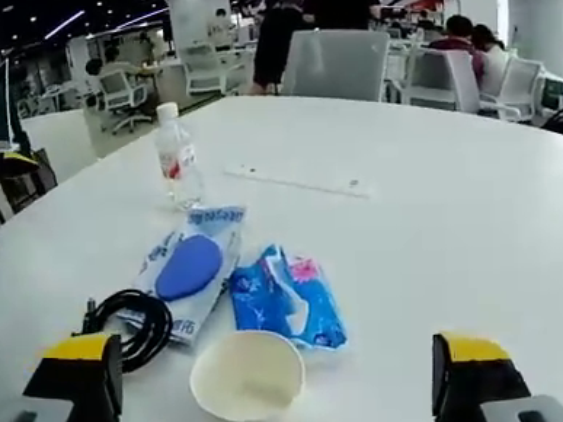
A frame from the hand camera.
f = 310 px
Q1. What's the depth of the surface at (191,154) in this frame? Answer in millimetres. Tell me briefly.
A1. The distance from the camera to the surface at (191,154) is 460 mm.

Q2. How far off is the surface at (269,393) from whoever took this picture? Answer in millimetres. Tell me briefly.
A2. The distance from the camera to the surface at (269,393) is 237 mm.

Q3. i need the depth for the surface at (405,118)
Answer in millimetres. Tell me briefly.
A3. The surface at (405,118) is at a depth of 817 mm.

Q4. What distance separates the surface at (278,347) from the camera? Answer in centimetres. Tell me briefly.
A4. The range from the camera to the surface at (278,347) is 20.8 cm.

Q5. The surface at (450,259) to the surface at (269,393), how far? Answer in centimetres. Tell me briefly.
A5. distance from the surface at (450,259) to the surface at (269,393) is roughly 27.3 cm

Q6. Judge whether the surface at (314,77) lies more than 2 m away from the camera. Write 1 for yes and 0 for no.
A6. 0

